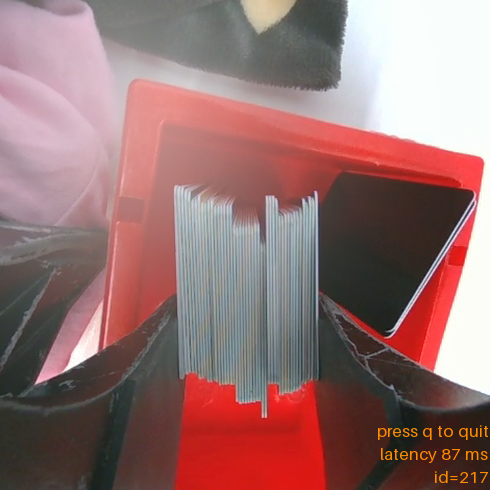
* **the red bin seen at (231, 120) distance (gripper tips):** 2.3in.
